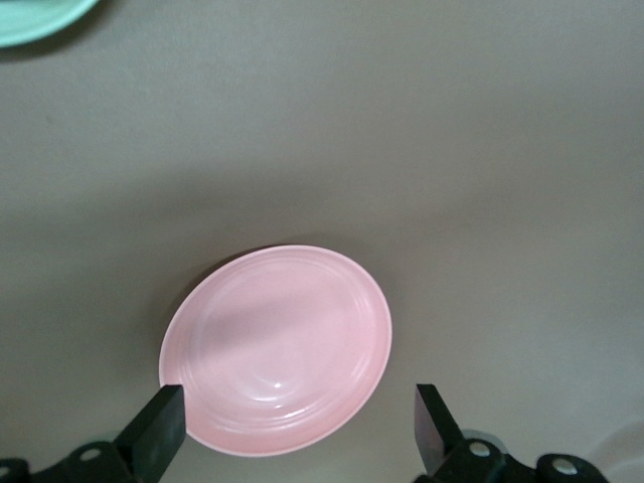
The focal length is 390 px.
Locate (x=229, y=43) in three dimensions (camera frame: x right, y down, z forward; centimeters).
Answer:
(-6.6, -14.0, 26.8)

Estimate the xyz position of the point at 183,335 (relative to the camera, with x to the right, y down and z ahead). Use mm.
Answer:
(-111, 70, 305)

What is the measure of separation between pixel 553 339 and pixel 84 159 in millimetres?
530

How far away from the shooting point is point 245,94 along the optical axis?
28.1 cm

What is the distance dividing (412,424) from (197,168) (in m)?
0.357

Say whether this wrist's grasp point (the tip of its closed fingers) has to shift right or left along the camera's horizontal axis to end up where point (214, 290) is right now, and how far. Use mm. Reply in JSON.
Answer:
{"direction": "left", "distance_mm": 77}

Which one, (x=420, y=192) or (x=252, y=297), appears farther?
(x=420, y=192)

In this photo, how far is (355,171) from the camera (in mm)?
327

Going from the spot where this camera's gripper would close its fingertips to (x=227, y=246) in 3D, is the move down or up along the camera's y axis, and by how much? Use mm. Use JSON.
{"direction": "up", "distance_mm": 62}

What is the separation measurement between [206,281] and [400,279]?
7.23 inches

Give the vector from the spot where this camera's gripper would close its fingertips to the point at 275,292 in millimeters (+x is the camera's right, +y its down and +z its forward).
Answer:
(-32, -23, 166)

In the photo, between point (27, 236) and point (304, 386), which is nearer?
point (27, 236)

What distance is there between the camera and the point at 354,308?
0.359m

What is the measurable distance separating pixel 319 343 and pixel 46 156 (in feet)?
0.835

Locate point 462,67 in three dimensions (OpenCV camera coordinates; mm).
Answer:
(118, -153, 333)

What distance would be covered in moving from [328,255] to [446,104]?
0.168 metres

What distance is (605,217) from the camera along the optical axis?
0.451 m

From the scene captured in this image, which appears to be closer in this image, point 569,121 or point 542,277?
point 569,121

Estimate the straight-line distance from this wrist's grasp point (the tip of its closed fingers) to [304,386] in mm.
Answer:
216

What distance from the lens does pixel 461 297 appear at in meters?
0.409

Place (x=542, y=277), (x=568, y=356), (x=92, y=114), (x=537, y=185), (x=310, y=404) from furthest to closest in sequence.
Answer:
(x=568, y=356), (x=542, y=277), (x=537, y=185), (x=310, y=404), (x=92, y=114)

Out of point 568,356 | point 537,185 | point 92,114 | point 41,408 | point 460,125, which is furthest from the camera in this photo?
point 568,356

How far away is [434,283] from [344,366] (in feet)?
0.397

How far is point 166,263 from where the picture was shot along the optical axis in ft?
0.969

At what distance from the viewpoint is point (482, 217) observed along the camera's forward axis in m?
0.388

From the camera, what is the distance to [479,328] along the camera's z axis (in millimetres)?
431

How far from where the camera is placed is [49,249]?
265 millimetres
